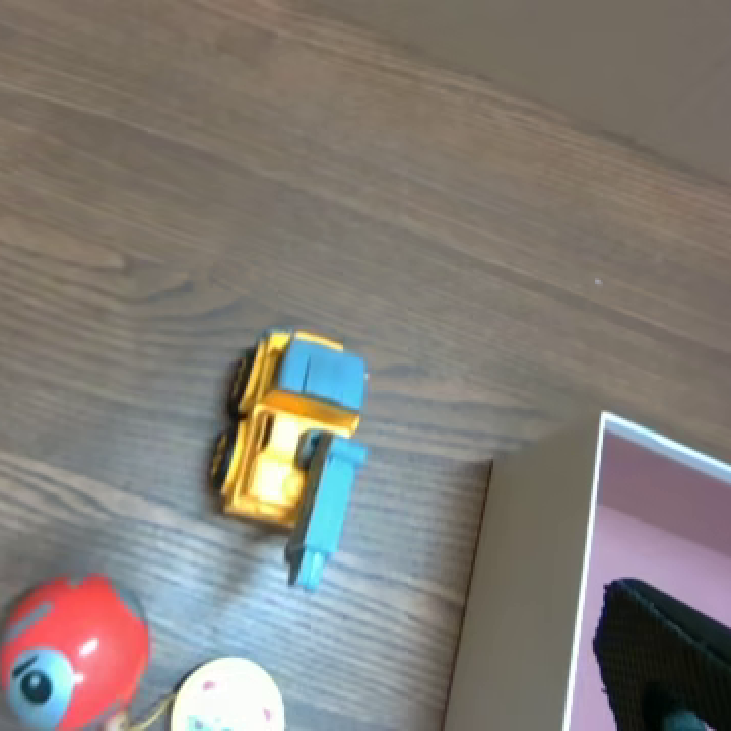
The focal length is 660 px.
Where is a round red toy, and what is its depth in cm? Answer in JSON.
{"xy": [78, 640], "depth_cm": 24.1}
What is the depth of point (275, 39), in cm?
45.6
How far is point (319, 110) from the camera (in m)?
0.443
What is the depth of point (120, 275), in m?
0.361
